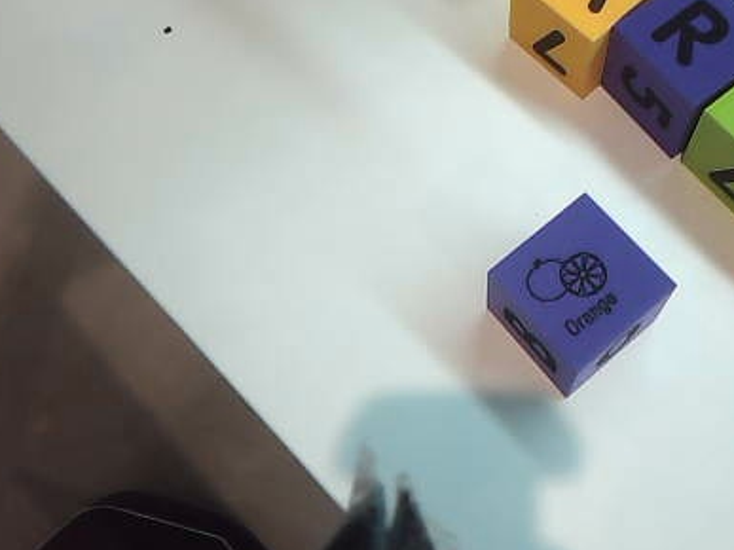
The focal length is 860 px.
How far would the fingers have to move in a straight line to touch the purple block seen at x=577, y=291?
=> Close to 232 mm.
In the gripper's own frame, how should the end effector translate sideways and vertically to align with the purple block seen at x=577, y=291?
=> You'd move 46 mm right and 124 mm down.
